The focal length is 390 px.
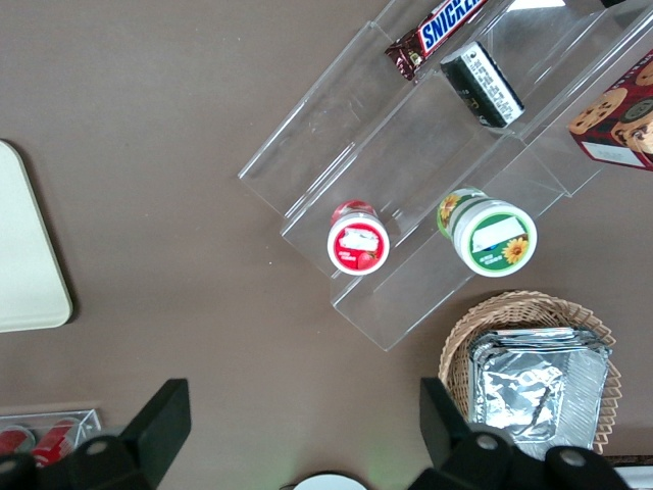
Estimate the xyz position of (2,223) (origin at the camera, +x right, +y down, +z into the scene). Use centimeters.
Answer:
(-44.3, -3.0, 52.5)

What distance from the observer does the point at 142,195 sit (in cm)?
51.2

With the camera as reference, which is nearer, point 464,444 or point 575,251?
point 464,444

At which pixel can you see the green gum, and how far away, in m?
(493,236), 0.276 m

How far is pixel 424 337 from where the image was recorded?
0.571m

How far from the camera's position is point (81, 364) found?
1.956ft

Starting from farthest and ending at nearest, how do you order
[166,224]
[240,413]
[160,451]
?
[240,413] → [166,224] → [160,451]

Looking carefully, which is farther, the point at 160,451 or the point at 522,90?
the point at 522,90

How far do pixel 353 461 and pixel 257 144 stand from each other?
1.717ft

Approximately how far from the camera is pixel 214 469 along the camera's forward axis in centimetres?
65.5

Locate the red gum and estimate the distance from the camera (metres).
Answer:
(357, 242), 0.345 metres

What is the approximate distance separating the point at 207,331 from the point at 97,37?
398 mm

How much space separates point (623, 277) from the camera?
1.751ft

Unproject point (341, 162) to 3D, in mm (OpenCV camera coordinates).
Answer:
(13, -104, 495)

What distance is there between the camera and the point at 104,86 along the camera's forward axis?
47.1 centimetres

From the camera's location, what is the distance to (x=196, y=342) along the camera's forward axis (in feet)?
1.902

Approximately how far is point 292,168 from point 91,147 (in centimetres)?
25.6

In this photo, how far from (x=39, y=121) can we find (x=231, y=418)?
0.494 metres

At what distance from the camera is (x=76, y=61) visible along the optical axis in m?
0.463
